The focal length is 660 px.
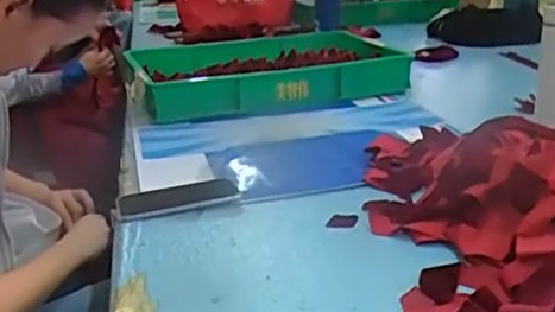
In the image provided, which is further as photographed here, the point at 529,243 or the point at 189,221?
the point at 189,221

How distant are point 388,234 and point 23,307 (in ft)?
1.416

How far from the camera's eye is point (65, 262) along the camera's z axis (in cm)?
84.4

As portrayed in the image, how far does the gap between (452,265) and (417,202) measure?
153mm

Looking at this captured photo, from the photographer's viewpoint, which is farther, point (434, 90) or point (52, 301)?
point (434, 90)

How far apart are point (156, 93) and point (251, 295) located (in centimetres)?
61.3

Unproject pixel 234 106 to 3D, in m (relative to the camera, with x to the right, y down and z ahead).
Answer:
(-0.080, -0.093, 1.245)

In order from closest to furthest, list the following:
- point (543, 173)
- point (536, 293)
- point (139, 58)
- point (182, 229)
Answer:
point (536, 293)
point (543, 173)
point (182, 229)
point (139, 58)

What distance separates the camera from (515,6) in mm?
1951

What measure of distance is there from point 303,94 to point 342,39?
29.2 centimetres

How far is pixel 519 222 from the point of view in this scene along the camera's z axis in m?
0.675

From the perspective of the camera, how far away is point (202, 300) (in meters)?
0.666

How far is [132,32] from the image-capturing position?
2.354 meters

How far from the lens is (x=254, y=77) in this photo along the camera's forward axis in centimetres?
122.6

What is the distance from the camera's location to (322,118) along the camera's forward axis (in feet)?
3.995

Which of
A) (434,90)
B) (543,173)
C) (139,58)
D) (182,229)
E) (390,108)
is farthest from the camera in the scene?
(434,90)

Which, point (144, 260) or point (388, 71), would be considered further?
point (388, 71)

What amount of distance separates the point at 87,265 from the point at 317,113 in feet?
1.768

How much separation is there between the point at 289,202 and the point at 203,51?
2.370 ft

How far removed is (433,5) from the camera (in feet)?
7.016

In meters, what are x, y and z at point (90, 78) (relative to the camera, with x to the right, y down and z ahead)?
(-0.516, -0.213, 1.845)

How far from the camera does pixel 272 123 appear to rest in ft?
3.937

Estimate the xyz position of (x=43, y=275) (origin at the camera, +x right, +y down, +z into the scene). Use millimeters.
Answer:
(-278, 142, 787)
